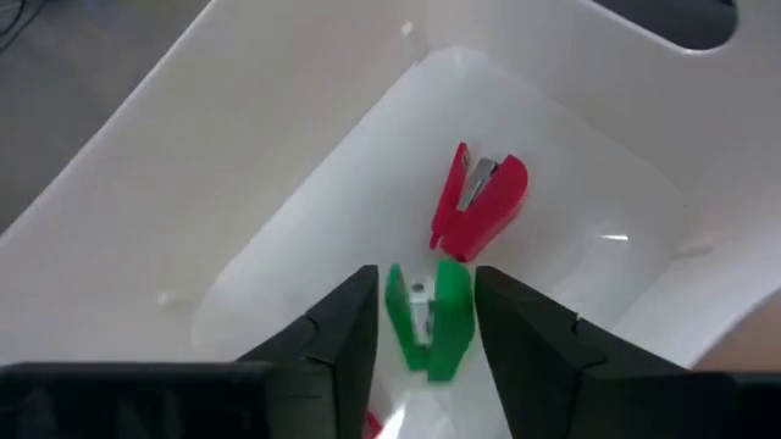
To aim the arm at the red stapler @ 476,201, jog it two centimetres to the right and one centimetre up.
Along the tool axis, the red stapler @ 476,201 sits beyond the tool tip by four centimetres.
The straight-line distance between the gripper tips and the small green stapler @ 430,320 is one centimetre.
